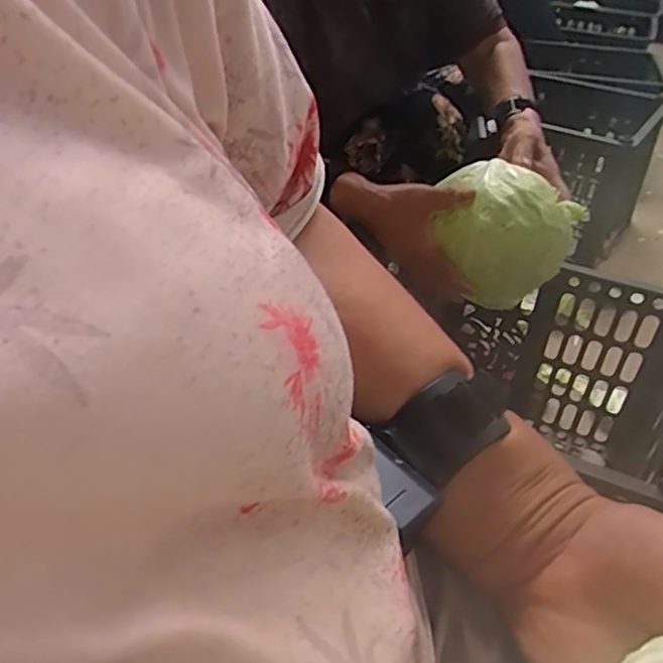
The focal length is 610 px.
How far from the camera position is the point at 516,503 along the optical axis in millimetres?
255

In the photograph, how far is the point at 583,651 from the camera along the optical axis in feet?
0.735

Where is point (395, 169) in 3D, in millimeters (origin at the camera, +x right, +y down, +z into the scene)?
(91, -229, 871)

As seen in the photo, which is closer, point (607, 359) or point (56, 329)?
point (56, 329)

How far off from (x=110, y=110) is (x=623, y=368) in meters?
0.835

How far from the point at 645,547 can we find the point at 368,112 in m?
0.759

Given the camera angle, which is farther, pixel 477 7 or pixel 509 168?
pixel 477 7

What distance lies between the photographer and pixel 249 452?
0.126 metres

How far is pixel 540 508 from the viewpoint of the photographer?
10.03 inches

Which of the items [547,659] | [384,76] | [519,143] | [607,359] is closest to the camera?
[547,659]

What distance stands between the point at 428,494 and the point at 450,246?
0.458 meters

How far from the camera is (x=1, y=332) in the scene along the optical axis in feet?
0.284

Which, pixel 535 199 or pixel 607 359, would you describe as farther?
pixel 607 359

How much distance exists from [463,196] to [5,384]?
597 mm

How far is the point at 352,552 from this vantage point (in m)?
0.176

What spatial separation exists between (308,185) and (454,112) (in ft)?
2.110

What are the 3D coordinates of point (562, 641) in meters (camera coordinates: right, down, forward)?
(0.087, 0.116, 0.230)

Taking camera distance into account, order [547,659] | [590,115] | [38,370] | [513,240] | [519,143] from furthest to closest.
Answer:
[590,115] > [519,143] > [513,240] > [547,659] > [38,370]

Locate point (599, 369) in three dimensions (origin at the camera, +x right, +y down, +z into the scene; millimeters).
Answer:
(368, 52, 846)

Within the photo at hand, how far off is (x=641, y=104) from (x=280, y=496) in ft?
6.651

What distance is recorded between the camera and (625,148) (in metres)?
1.369

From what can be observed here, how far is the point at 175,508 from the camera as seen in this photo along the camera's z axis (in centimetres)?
11.4

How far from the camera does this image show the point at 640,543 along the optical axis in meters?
0.236
